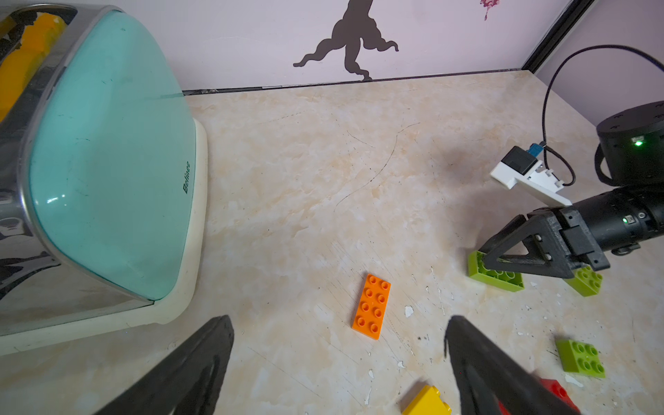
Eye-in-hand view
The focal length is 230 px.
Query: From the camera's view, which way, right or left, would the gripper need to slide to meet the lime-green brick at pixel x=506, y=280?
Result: right
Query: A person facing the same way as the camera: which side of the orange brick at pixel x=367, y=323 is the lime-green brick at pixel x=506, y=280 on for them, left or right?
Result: right
